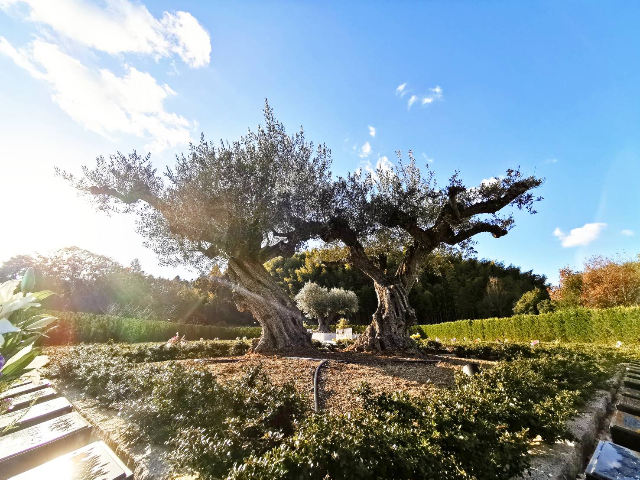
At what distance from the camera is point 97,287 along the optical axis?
103 feet

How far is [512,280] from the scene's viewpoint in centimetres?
3812

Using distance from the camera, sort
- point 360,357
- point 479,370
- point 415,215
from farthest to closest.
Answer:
point 415,215 → point 360,357 → point 479,370

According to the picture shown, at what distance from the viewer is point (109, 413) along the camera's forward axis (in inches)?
149

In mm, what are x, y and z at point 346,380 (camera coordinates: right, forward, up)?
(516, 5312, -2693)

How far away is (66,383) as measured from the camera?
216 inches

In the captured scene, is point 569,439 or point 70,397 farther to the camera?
point 70,397

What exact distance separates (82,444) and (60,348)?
12.0 m

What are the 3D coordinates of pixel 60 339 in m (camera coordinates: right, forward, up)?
(-13.69, 14.56, -5.24)

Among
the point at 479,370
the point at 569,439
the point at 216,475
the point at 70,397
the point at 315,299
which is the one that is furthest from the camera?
the point at 315,299

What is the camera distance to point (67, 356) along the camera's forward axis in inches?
274

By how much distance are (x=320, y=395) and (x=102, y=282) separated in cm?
3762

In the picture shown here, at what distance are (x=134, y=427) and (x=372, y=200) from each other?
9.39 meters

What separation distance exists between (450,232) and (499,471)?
9858mm

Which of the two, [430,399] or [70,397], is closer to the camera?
[430,399]

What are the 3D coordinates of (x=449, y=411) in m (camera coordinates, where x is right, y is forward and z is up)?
(1.20, 2.57, -1.60)

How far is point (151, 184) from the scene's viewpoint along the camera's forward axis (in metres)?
9.09

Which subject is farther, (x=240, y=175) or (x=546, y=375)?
(x=240, y=175)

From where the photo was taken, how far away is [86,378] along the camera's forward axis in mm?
5094

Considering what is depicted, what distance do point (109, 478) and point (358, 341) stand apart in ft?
31.6

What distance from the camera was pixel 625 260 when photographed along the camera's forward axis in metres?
26.3

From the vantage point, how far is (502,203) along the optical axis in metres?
9.73

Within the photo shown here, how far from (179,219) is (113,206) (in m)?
2.70
